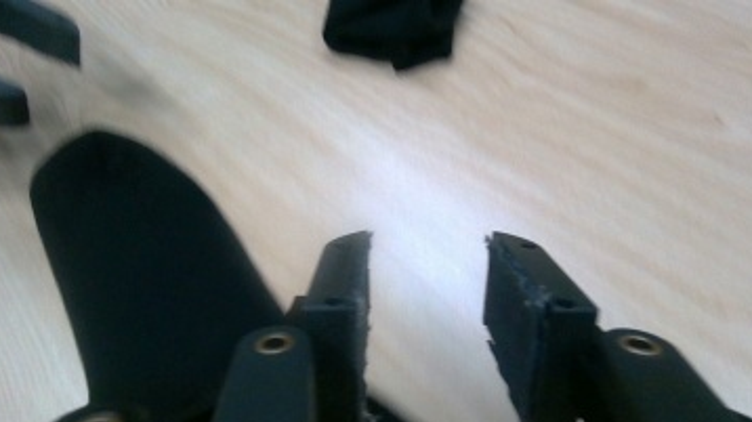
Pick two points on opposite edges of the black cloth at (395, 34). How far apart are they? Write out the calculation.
Real size ≈ 7.4 cm
Edges: (324, 34), (452, 34)
Size in the image = 452 − 324 = 128 px
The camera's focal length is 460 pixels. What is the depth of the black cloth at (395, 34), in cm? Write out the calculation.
Distance from the camera = focal length × real size / size in the image = 460 × 7.4 / 128 = 26.6 cm
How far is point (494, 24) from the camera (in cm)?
28.2
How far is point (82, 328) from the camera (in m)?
0.193
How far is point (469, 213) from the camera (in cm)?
21.0
